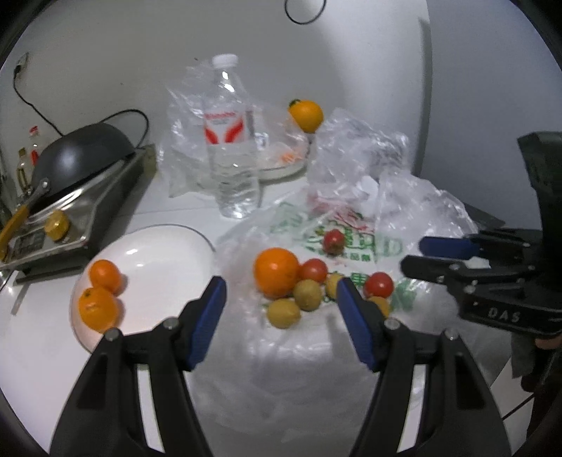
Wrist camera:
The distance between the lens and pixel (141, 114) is 45.1 centimetres.
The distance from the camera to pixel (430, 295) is 17.3 centimetres.
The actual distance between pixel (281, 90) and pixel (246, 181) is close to 41.5 centimetres.
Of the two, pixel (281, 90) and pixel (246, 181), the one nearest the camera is pixel (246, 181).
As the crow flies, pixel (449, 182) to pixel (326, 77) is 47.8 centimetres.
